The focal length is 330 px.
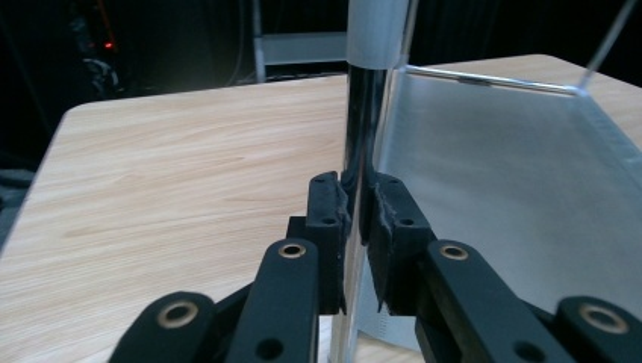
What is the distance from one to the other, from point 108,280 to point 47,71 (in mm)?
1170

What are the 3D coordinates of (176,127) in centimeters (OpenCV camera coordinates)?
(-16.2, -6.1, 36.6)

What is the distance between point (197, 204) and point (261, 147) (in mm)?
98

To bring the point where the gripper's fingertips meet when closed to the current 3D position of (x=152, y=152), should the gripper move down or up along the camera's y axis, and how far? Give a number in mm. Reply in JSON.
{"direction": "up", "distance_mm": 38}

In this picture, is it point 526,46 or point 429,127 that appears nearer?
point 429,127

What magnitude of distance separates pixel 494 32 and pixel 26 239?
1.55m

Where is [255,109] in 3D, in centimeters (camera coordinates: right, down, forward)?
(-8.2, -9.0, 40.6)

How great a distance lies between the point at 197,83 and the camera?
1497mm

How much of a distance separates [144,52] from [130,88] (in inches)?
7.33

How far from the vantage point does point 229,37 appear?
153.9cm

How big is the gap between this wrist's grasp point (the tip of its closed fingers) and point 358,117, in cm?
3.6

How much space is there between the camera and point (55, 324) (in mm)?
189

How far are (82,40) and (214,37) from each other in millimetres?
581

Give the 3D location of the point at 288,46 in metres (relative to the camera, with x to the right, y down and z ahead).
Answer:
(-0.161, -0.665, 1.602)

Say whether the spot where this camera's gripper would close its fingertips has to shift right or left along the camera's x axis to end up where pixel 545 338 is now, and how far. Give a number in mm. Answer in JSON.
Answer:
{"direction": "right", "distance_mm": 24}

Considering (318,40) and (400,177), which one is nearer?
(400,177)

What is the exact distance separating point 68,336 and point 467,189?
309mm

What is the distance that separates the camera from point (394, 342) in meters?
0.19

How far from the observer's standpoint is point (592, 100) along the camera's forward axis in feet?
1.54

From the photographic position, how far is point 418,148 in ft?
1.15

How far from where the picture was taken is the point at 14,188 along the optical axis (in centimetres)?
109.5

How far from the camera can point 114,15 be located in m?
1.48

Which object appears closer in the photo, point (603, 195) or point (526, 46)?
point (603, 195)

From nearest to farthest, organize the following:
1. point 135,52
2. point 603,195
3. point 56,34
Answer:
1. point 603,195
2. point 56,34
3. point 135,52

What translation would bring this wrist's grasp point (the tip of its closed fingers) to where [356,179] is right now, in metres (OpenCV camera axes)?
(0.001, -0.008, -0.018)

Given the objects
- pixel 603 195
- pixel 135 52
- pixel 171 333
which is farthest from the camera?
pixel 135 52

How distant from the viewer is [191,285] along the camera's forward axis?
21.3 centimetres
